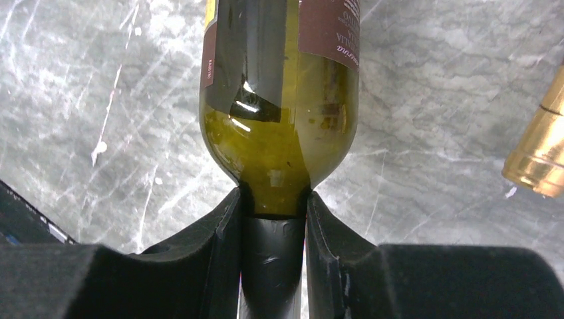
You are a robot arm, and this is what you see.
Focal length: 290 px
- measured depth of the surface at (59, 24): 29.9 centimetres
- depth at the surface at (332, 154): 12.5 centimetres
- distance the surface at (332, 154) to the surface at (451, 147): 11.8 centimetres
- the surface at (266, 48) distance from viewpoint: 11.2 centimetres
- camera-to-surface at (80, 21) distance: 28.8 centimetres
